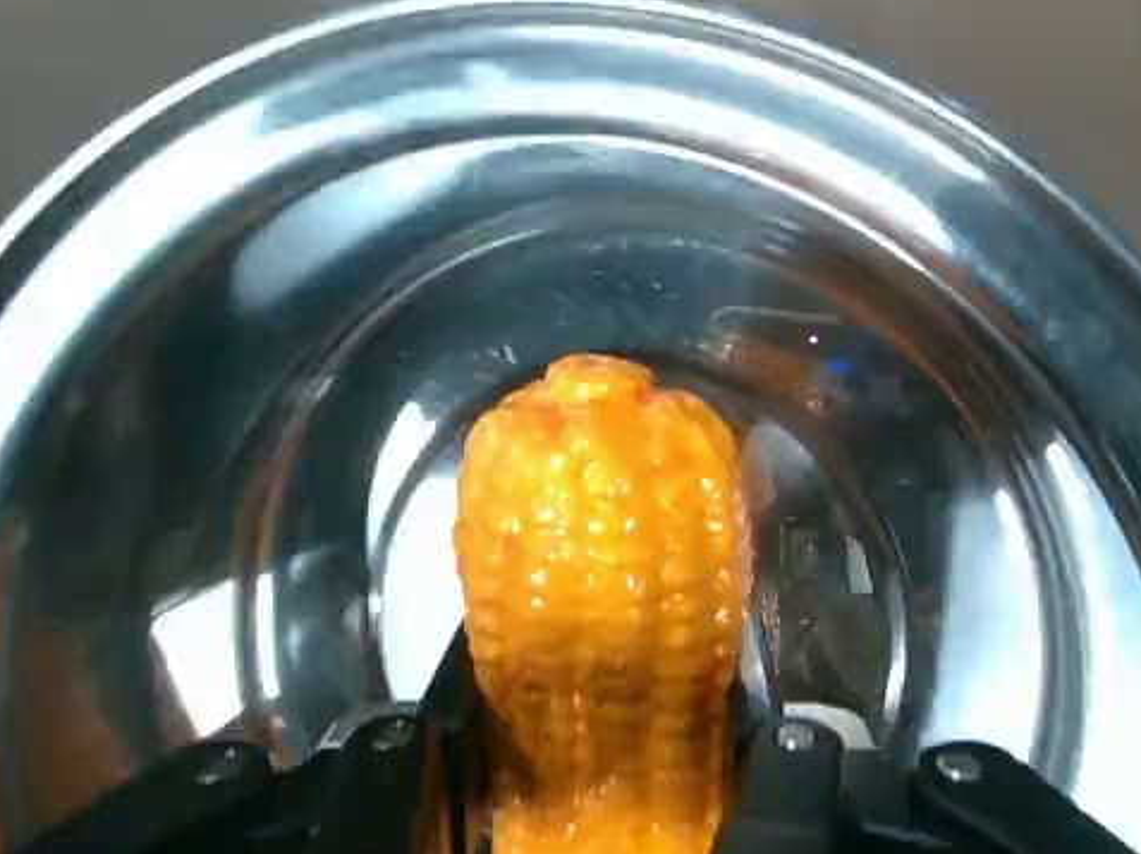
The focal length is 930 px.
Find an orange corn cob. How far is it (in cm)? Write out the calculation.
Position in the image: (603, 541)
Endpoints: (467, 627), (740, 627)
Apparent size = 740 - 467 = 273 px
True size ~ 3.5 cm
Distance = focal length * true size / apparent size = 930 * 3.5 / 273 = 11.9 cm
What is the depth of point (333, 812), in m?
0.091
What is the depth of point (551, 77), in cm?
14.5
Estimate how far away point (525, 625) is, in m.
0.114
